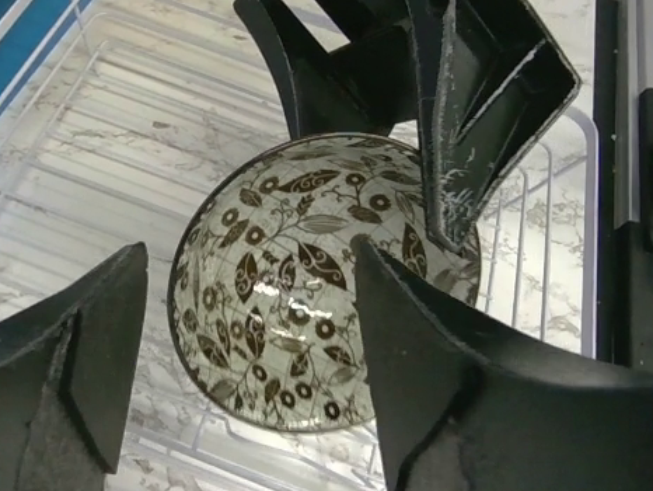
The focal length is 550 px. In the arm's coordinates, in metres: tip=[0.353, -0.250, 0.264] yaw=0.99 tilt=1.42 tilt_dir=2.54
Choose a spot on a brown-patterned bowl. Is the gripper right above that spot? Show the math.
Brown-patterned bowl: at (265, 328)
Where the gripper would land: (231, 343)
Offset right in the picture ≈ 0.014 m
Offset up in the picture ≈ 0.007 m
Picture right, in the arm's axes = (cos(yaw), sin(yaw)) = (cos(0.99), sin(0.99)) = (0.549, 0.836)
Picture up, in the arm's axes = (-sin(yaw), cos(yaw)) = (-0.836, 0.549)
Move = offset right * picture right + offset up * picture up = 0.014 * (0.549, 0.836) + 0.007 * (-0.836, 0.549) = (0.002, 0.016) m
Goal = tip + move = (0.353, -0.250) + (0.002, 0.016) = (0.355, -0.234) m
Distance to move = sqrt(0.002^2 + 0.016^2) = 0.016 m
Lined up (within 0.02 m)? 0.016 < 0.02, so yes
